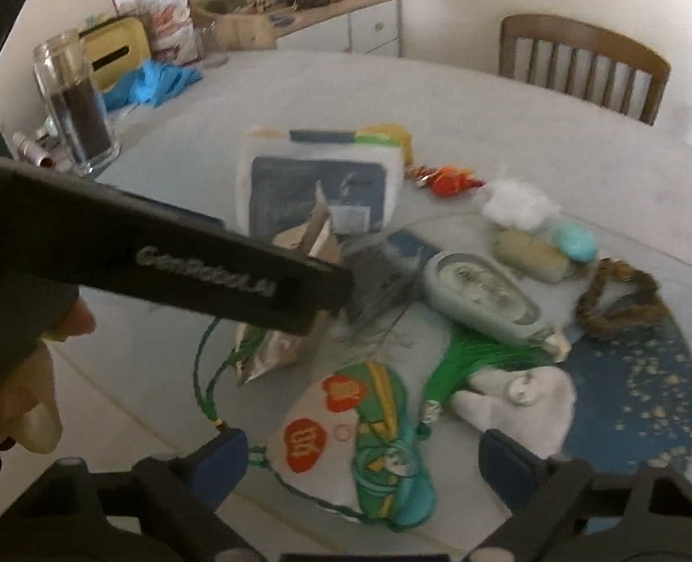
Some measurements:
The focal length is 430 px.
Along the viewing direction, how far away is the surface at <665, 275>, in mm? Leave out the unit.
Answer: 251
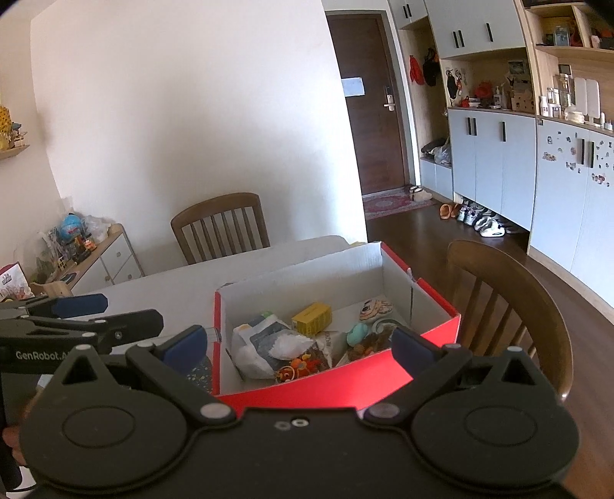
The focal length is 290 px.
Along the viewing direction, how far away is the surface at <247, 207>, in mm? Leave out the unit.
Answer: 1260
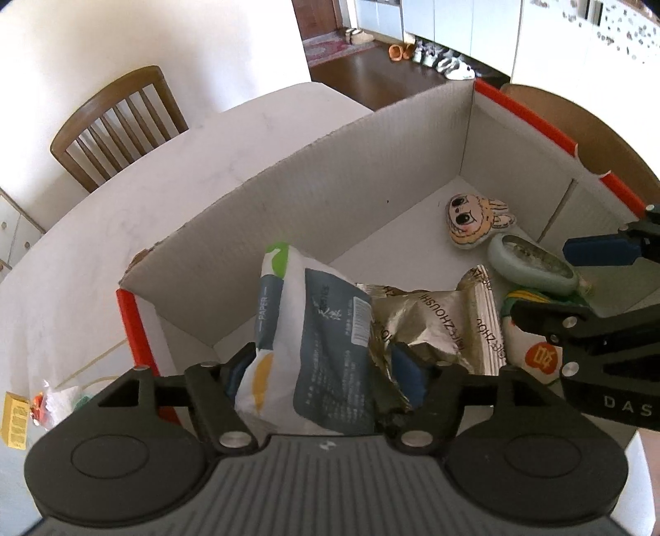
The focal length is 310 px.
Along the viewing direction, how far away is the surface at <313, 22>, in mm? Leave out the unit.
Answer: 2058
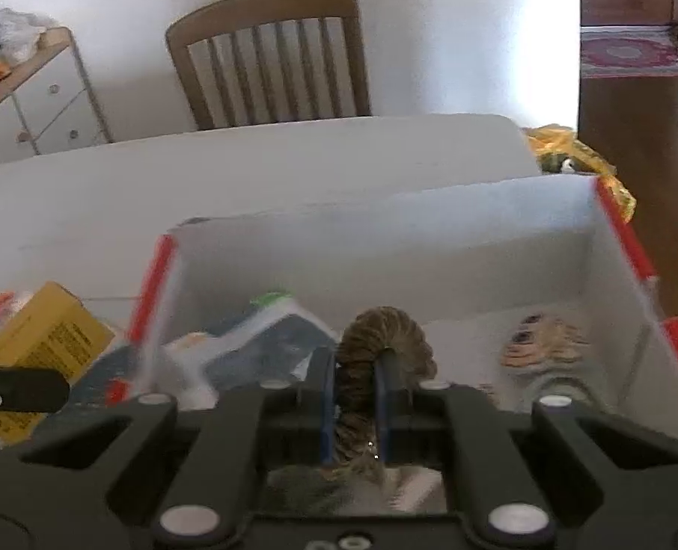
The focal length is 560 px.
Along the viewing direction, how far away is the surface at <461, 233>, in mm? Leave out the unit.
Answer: 327
